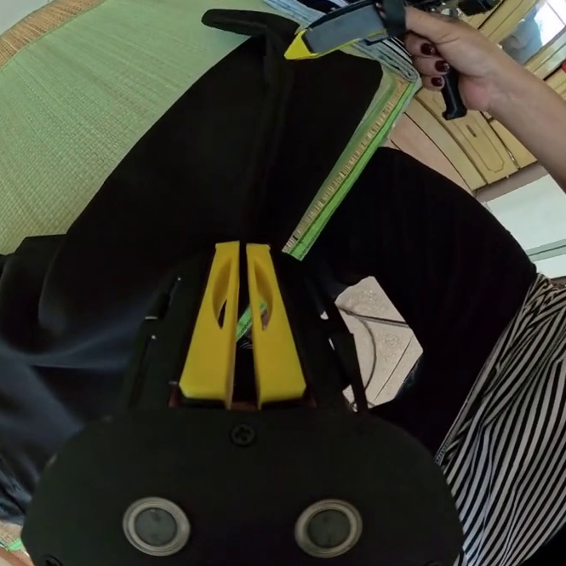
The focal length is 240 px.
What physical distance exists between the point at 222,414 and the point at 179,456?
0.015 metres

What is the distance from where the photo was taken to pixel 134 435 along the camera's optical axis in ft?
0.148

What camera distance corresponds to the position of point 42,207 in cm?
16.7

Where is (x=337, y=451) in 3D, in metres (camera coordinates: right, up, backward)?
(0.015, -0.041, -0.050)

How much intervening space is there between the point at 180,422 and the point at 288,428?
26 millimetres

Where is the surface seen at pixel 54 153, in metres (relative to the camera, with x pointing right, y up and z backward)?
(-0.270, 0.149, -0.169)

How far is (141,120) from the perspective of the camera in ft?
0.671

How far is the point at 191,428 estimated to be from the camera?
50 mm

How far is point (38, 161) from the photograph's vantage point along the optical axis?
0.162 meters

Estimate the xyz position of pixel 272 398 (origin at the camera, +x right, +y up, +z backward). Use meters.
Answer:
(-0.002, -0.034, -0.067)

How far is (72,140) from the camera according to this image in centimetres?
17.7

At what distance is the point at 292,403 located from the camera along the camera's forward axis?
0.222 ft

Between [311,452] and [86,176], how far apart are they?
0.992 feet

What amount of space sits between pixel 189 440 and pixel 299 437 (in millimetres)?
26

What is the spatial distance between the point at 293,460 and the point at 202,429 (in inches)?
0.89

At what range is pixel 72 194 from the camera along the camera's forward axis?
18.1 cm

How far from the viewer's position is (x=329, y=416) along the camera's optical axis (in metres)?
0.057

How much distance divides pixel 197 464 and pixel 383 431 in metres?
0.046
